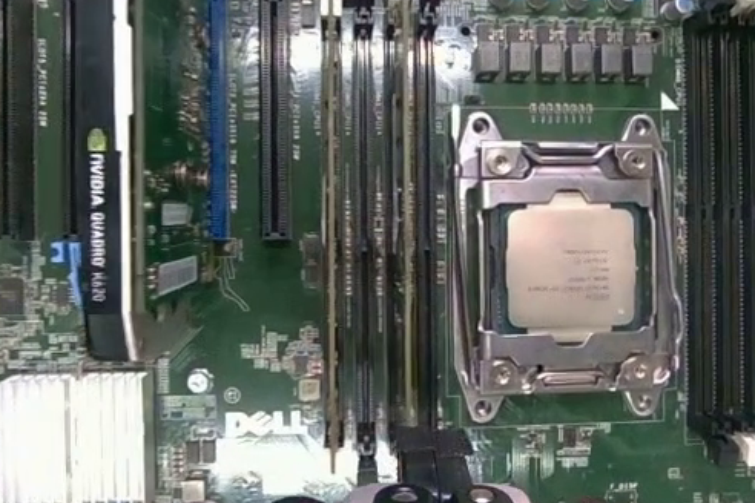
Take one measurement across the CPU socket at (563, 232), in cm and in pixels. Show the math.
Actual size ≈ 8.3 cm
Edge pixels: (560, 142), (570, 392)
Apparent size = √((570 - 560)² + (392 - 142)²) = 250 px
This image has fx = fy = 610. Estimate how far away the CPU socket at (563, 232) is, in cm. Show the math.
Depth = focal length × actual size / apparent size = 610 × 8.3 / 250 = 20.3 cm
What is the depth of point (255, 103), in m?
0.199
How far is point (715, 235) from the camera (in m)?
0.210
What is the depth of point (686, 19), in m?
0.206
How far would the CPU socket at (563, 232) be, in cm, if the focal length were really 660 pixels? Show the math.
Depth = focal length × actual size / apparent size = 660 × 8.3 / 250 = 21.9 cm
